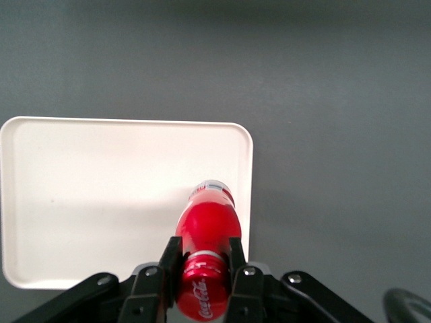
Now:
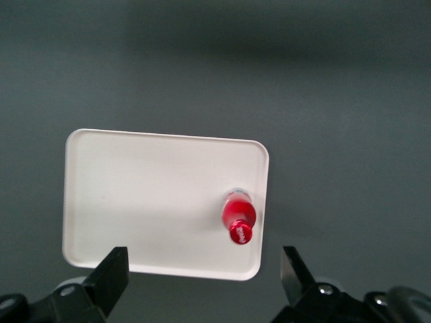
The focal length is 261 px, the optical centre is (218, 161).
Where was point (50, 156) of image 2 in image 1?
out of view
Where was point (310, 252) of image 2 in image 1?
[306, 254]
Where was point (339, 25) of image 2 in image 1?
out of view
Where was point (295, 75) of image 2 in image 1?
[280, 41]
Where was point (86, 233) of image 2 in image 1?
[33, 245]
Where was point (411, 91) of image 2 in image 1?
[418, 57]
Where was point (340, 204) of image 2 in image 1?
[339, 195]
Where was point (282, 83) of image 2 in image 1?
[265, 52]
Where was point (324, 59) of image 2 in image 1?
[315, 21]
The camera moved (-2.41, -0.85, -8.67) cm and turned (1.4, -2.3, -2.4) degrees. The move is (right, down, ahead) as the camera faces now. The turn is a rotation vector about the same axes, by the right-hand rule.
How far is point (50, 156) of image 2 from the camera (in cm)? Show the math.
Same point in image 1: out of view, so can't triangulate
Depth ≈ 49.0 cm
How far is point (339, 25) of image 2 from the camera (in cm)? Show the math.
Same point in image 1: out of view, so can't triangulate
Depth ≈ 46.9 cm
